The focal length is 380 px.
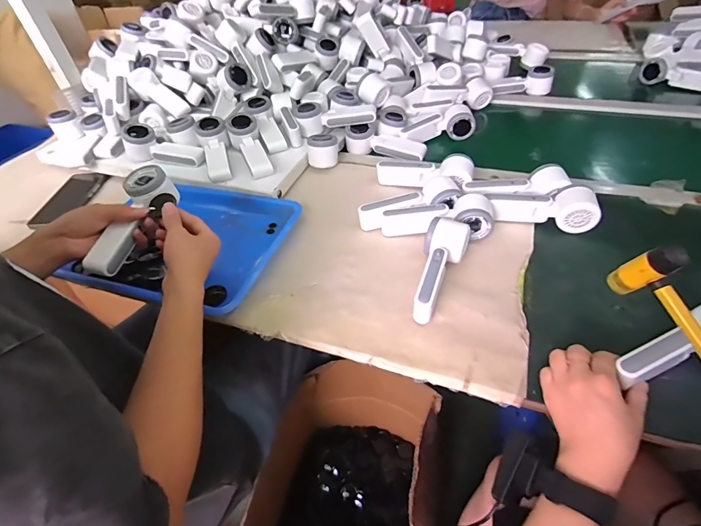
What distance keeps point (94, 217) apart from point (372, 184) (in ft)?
1.446

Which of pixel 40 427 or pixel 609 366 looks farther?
pixel 609 366

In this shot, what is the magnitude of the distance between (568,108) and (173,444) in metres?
1.002

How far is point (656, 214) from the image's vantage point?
59.4cm

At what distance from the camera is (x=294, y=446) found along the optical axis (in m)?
0.940

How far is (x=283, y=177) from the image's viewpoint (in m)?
0.695

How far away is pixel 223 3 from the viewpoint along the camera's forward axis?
95.6cm

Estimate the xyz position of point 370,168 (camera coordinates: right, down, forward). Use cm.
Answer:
(3.9, -18.5, 74.8)

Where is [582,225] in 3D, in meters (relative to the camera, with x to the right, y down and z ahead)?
(0.344, -0.056, 0.565)

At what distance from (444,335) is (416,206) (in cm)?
22.1

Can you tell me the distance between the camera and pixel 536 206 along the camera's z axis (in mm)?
589

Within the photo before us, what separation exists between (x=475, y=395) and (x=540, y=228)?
30.8cm

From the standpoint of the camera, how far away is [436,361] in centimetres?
45.3

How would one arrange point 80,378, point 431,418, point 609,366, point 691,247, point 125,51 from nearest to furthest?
point 80,378 < point 609,366 < point 691,247 < point 431,418 < point 125,51

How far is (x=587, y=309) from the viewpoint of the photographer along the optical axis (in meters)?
0.491

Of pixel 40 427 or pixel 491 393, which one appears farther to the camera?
pixel 491 393

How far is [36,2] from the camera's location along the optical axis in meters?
0.811

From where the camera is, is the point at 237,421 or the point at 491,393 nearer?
the point at 491,393

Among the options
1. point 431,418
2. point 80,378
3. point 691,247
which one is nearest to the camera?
point 80,378

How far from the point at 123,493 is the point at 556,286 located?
52.7 cm

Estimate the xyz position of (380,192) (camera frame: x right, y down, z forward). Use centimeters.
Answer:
(5.5, -12.8, 69.1)

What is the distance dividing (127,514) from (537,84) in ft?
3.513

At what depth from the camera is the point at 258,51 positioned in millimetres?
872
